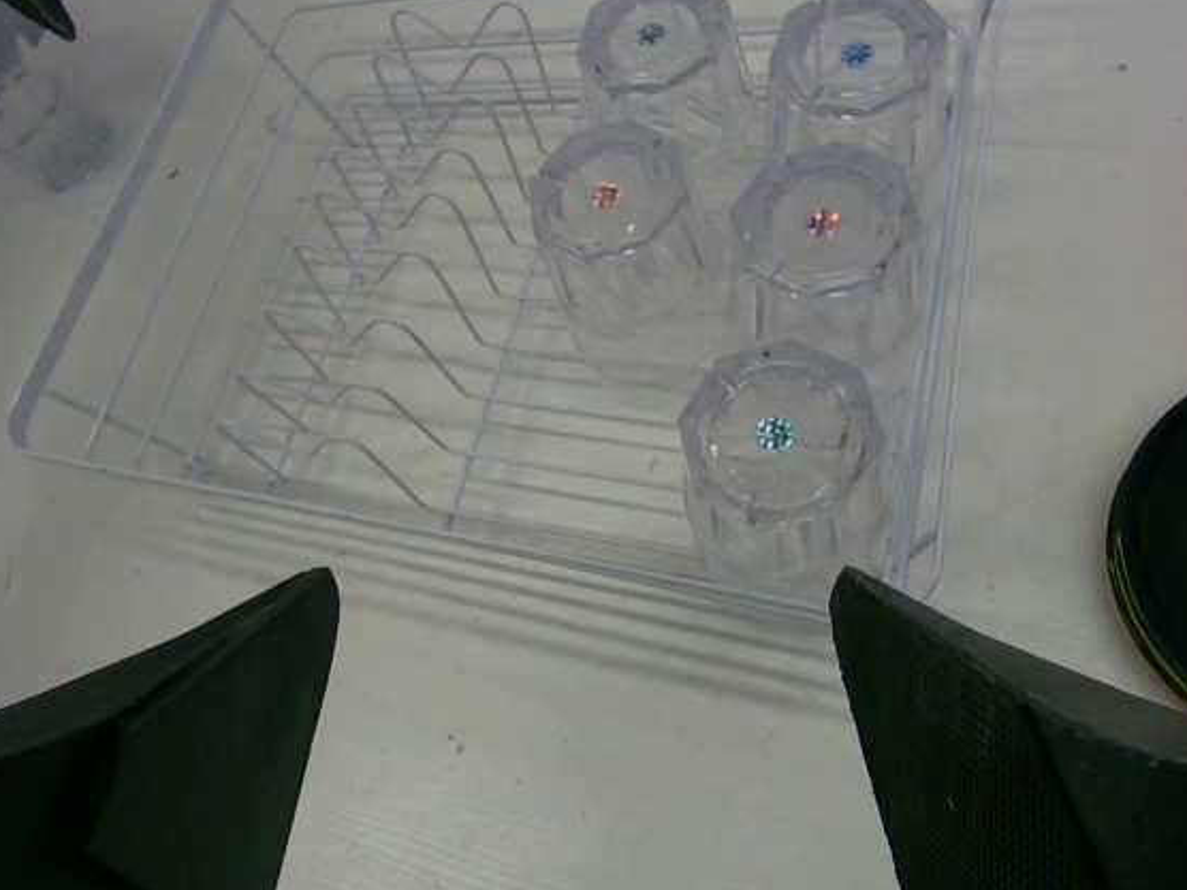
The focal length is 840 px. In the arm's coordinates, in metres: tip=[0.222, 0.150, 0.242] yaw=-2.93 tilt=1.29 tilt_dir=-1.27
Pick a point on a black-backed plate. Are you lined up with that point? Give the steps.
Black-backed plate: at (1181, 500)
Going straight down, the gripper lands at: (751, 711)
Error right in the picture ≈ 0.165 m
Error up in the picture ≈ 0.066 m
Picture right, in the arm's axes = (cos(yaw), sin(yaw)) = (cos(-2.93), sin(-2.93)) = (-0.978, -0.210)
Picture up, in the arm's axes = (-sin(yaw), cos(yaw)) = (0.210, -0.978)
Move = error right × picture right + error up × picture up = 0.165 × (-0.978, -0.210) + 0.066 × (0.210, -0.978) = (-0.148, -0.099) m
New position = tip + move = (0.222, 0.150) + (-0.148, -0.099) = (0.074, 0.051) m
Length of the move = √((-0.148)² + (-0.099)²) = 0.178 m
Lined up (within 0.02 m)? 0.178 ≥ 0.02, so no
